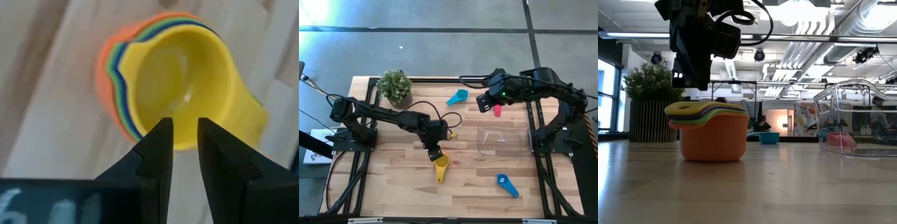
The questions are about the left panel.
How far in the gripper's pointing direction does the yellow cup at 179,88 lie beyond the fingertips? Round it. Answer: 3 in.
